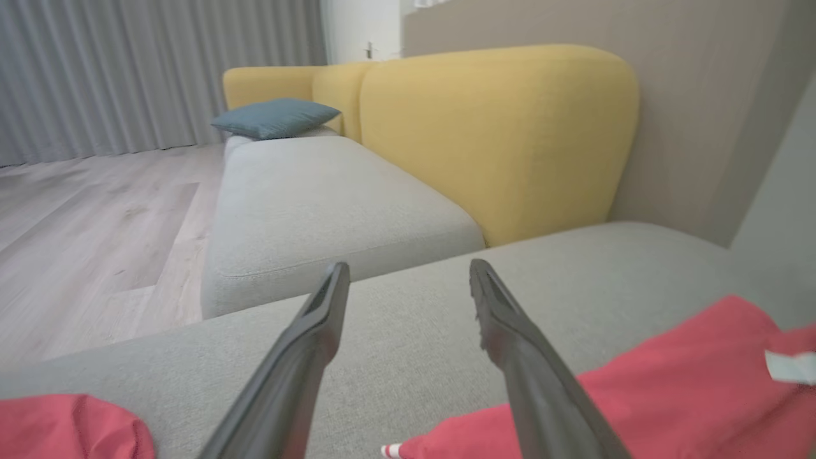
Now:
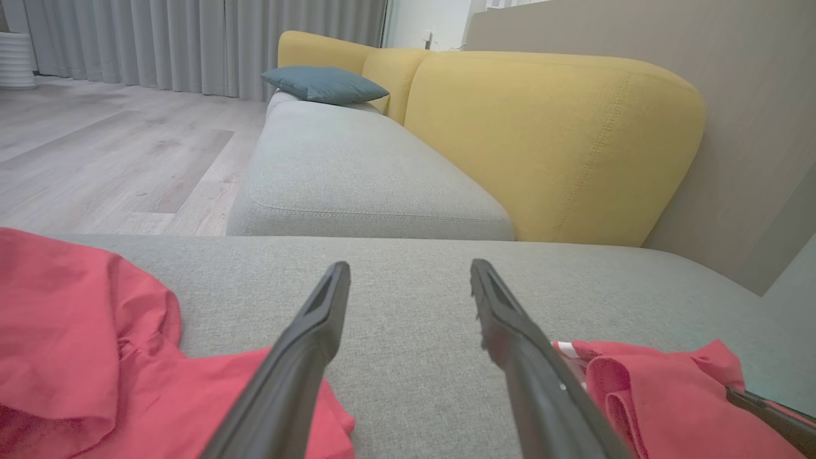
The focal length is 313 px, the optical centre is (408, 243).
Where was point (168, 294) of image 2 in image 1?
[135, 423]
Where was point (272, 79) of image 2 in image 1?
[222, 125]
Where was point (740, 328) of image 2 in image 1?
[700, 298]
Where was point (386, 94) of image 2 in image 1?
[338, 113]
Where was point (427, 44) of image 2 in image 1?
[368, 53]
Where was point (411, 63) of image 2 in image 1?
[356, 77]
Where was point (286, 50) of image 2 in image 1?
[232, 88]
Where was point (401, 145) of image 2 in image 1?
[358, 170]
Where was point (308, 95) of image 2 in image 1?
[261, 134]
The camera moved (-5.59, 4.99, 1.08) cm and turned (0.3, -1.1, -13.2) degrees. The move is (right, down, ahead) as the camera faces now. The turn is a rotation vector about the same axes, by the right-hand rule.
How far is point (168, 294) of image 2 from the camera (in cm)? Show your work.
Same point in image 1: (135, 423)
Lens distortion: too large to triangulate
Estimated depth ≈ 21.1 cm
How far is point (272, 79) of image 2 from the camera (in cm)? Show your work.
Same point in image 1: (222, 125)
Lens distortion: small
Corrected for the turn = (222, 125) rotated by (-0.3, 1.1, 13.2) degrees = (262, 90)
Disparity in y = 90 − 79 = 11 px
Pixels from centre = 90 − 243 = -153 px
Depth = (focal length × move down − pixels from centre × move ahead) ÷ disparity = (313 × 4.99 − (-153) × 1.08) ÷ 11 = (1561.87 − (-165.24)) ÷ 11 = 1727.11 ÷ 11 = 157.0 cm
